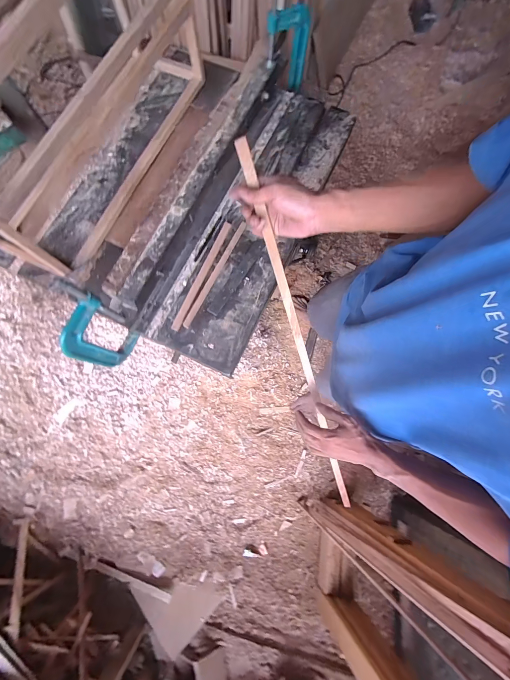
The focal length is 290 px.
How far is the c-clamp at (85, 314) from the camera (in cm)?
56.5
